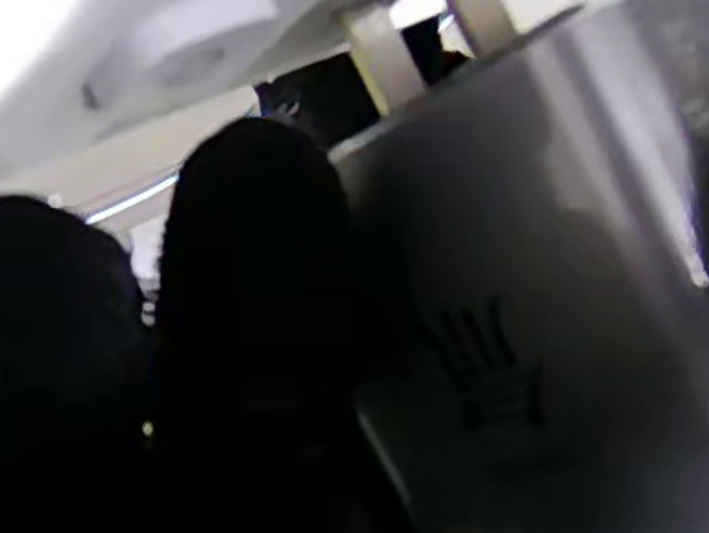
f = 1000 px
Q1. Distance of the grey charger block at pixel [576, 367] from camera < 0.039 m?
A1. No.

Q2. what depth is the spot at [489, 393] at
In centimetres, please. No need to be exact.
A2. 9 cm.

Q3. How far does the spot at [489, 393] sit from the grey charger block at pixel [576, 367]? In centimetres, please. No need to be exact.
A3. 1 cm.

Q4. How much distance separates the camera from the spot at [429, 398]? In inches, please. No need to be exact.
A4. 4 in.

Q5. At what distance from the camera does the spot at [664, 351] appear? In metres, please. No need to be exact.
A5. 0.08 m.

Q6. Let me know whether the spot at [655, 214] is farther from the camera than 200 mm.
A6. No.

